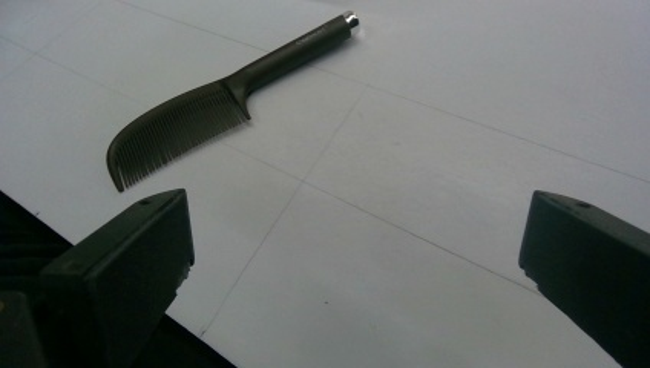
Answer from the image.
Operator: Depth reading at the comb located at column 200, row 123 (inches)? Digits only.
Robot: 9.6
Operator: What's the camera's distance to point column 552, row 66 (inches)? Digits only.
Robot: 9.5
Operator: i need the depth for point column 239, row 54
Use inches. Digits only.
Robot: 11.2
Operator: how far is point column 567, row 118 from the comb located at column 200, row 123 in real life
Use inches. Digits only.
Robot: 10.0
Operator: Depth of point column 403, row 324 from the viewer (inches)? Digits only.
Robot: 6.9
Operator: Which of point column 436, row 71 and point column 587, row 227 is at the greater distance from the camera?
Robot: point column 436, row 71
Operator: Which one is less deep in the scene, point column 567, row 118 or point column 544, row 252?
Robot: point column 544, row 252
